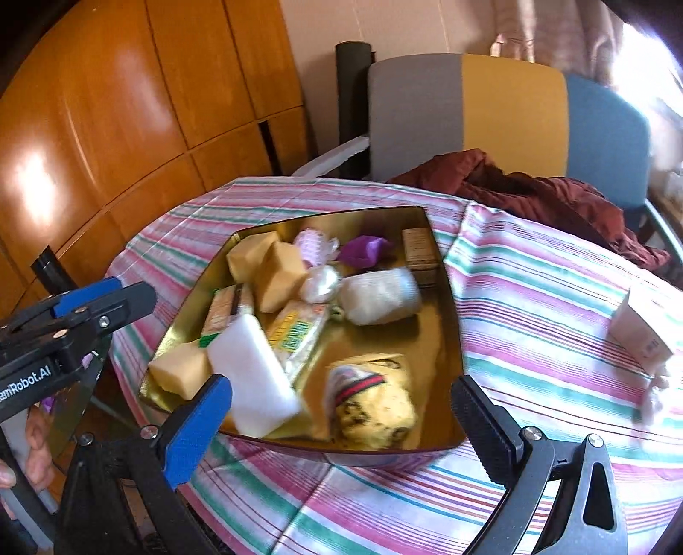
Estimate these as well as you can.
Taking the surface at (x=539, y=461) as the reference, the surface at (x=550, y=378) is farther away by 12.8cm.
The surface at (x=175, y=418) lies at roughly 7.1cm from the camera.
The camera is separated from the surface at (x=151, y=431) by 6.1cm.
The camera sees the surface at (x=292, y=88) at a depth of 104.6cm.
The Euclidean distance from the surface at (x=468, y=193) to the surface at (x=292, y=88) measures 119.0cm.
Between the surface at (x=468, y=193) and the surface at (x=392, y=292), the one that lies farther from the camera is the surface at (x=468, y=193).
